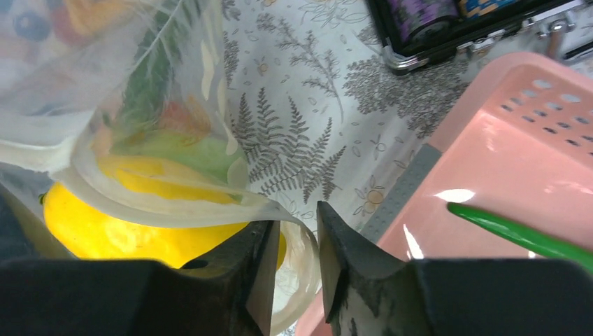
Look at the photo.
Q1. Pick the nearer of the thin green stalk located at x=521, y=234 and the floral-print table located at x=300, y=111.
A1. the thin green stalk

Q2. Which of these is closer to the viewer: the spot at x=224, y=111 or the spot at x=459, y=192?
A2. the spot at x=459, y=192

Q3. I need to know: is the pink slotted plastic basket located at x=504, y=154 over 90 millimetres from the camera? Yes or no?
A3. yes

Q4. Does the spot at x=563, y=80 or the spot at x=262, y=89 sit farther from the camera?
A4. the spot at x=262, y=89

Q5. how far away is the floral-print table located at x=300, y=111 from the thin green stalk located at x=521, y=234
A5. 193 millimetres

Q6. From where this photo was taken, how far away is the spot at x=424, y=33?
A6. 211 millimetres

